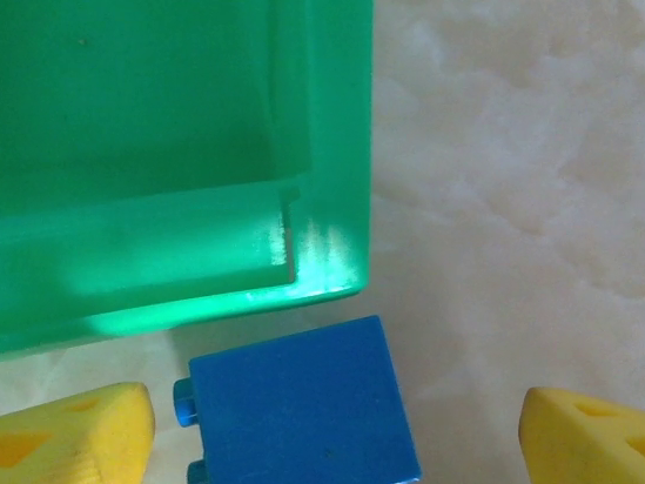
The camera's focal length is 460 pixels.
Prompt: I need to know: is pixel (449, 109) nearer the camera than the blue lego located at (299, 425) is? (Y/N)
Response: N

Prompt: Estimate depth: pixel (35, 204). Report lengths in mm.
Response: 123 mm

Prompt: How much distance separates the camera from pixel (257, 280) in mm?
Response: 87 mm

Prompt: How far away from the viewer does pixel (459, 242) sit in mm?
Response: 131 mm

Prompt: Tell me: pixel (176, 423) or pixel (550, 14), which is nearer the camera?
Response: pixel (176, 423)

